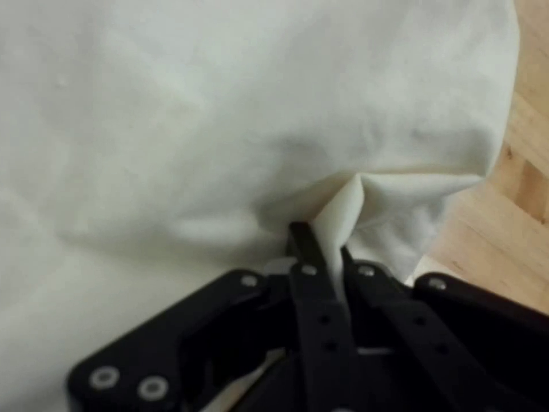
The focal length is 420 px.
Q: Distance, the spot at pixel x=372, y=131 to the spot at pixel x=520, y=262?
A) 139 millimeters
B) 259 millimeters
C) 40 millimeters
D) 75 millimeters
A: A
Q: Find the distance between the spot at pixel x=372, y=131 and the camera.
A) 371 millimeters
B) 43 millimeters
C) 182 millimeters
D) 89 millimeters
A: C
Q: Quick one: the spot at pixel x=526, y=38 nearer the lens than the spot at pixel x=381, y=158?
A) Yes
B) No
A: B
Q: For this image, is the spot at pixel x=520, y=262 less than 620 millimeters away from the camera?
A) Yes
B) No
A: A
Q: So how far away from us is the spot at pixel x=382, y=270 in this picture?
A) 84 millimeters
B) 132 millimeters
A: B
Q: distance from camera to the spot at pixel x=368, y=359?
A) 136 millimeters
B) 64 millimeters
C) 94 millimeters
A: C
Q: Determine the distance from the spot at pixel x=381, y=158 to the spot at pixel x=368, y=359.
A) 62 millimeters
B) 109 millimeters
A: B
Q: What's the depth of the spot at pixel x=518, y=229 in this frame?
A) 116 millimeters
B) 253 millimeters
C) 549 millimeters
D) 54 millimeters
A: B
